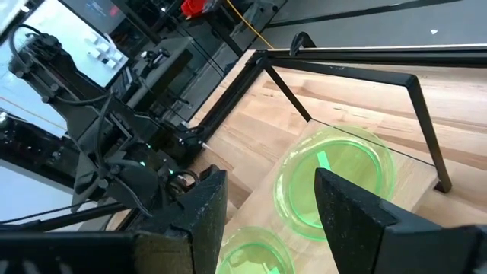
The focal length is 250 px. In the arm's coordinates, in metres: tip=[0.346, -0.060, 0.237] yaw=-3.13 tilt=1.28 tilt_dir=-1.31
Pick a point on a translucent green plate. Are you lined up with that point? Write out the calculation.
Translucent green plate: pixel (344, 149)
Spot straight below the gripper: below the image
Error right in the image ≈ -0.004 m
Error up in the image ≈ 0.166 m
Image right, in the arm's axes = (cos(yaw), sin(yaw)) = (cos(-3.13), sin(-3.13)) = (-1.000, -0.012)
Image up, in the arm's axes = (-sin(yaw), cos(yaw)) = (0.012, -1.000)
Move = error right × image right + error up × image up = -0.004 × (-1.000, -0.012) + 0.166 × (0.012, -1.000) = (0.006, -0.166) m
Target = tip + move = (0.346, -0.060) + (0.006, -0.166) = (0.352, -0.226) m
Length of the move = √(0.006² + (-0.166)²) = 0.166 m
Lined up (within 0.02 m)? 0.166 ≥ 0.02, so no
